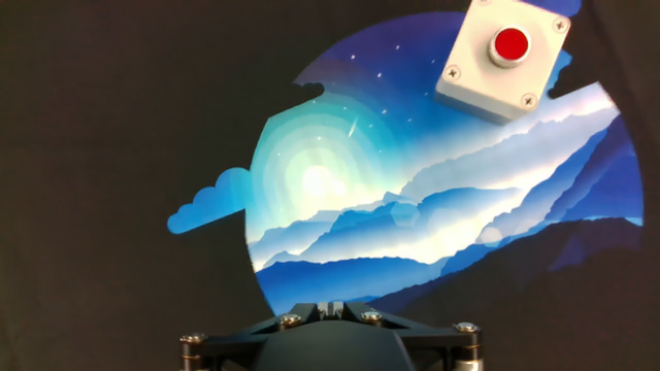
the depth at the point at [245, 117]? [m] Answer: About 0.453m from the camera.
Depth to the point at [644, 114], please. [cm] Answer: Roughly 41.7cm.
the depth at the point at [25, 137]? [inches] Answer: I'd say 18.7in.
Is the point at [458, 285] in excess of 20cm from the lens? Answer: yep
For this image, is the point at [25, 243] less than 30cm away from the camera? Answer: nope
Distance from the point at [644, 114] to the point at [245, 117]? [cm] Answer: Approximately 36.5cm.
